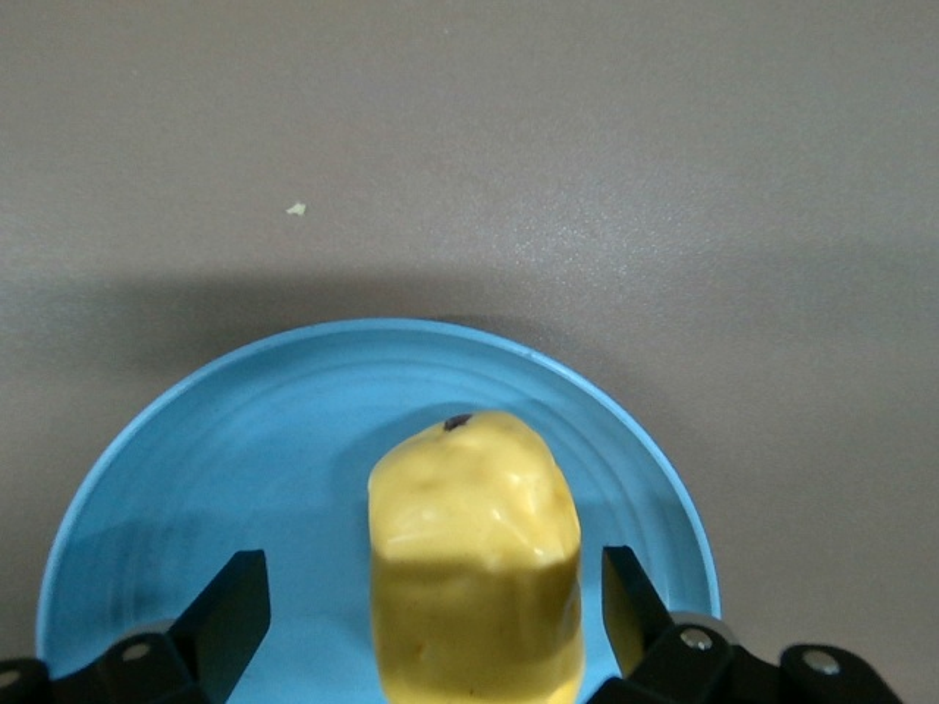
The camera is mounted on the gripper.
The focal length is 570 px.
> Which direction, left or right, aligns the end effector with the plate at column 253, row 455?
That's left.
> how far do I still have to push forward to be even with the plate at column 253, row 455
15 millimeters forward.
